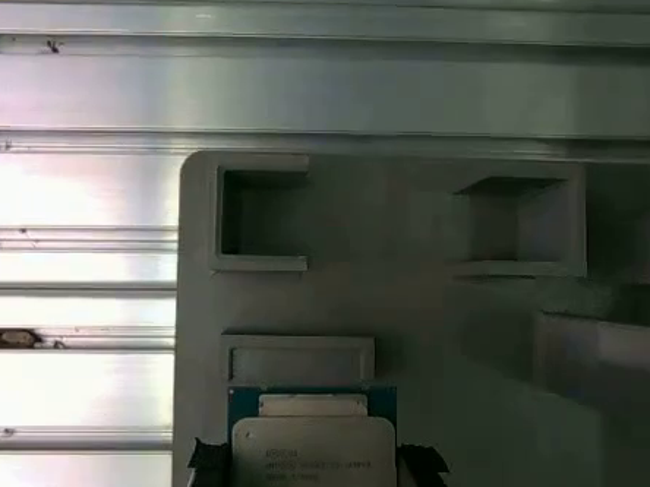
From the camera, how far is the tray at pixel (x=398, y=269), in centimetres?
23.1 cm
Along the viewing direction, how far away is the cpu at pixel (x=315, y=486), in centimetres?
14.9 cm
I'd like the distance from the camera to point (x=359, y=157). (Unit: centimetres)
23.2 cm
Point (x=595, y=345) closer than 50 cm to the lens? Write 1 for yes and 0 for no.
1
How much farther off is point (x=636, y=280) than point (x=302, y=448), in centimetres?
8.4 cm
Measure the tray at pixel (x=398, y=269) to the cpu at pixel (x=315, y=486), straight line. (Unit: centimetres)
10.3 cm
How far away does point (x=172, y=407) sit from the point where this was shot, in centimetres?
22.3 cm
